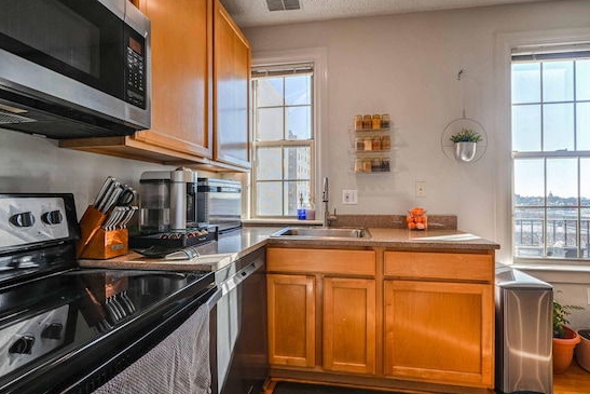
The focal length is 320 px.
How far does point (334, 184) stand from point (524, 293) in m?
1.38

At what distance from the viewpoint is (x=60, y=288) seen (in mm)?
971

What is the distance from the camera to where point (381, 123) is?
240cm

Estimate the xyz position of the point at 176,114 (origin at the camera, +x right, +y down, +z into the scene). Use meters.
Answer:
(-0.54, -0.37, 1.48)

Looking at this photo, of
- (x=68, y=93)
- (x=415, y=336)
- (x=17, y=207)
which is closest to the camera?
(x=68, y=93)

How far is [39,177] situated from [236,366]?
3.50 feet

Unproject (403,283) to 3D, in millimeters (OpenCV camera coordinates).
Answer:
(591, 464, 1733)

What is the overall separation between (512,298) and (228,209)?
1754 millimetres

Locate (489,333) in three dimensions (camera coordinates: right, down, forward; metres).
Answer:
(1.01, 0.70, 1.66)

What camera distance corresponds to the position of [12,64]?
70 cm

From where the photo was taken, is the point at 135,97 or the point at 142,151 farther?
the point at 142,151

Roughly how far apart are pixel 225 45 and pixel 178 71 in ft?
2.10

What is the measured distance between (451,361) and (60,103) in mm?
1996

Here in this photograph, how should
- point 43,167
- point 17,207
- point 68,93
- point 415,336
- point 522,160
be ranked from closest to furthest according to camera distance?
point 68,93
point 17,207
point 43,167
point 415,336
point 522,160

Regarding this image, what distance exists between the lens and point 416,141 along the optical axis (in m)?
2.41

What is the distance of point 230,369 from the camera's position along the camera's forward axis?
134cm

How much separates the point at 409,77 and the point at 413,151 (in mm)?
570

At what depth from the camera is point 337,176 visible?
99.6 inches

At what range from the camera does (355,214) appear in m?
2.50

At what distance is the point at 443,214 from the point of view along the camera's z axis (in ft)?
7.79

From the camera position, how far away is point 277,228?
2458mm

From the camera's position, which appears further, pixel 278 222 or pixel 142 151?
pixel 278 222

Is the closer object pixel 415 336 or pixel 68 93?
pixel 68 93
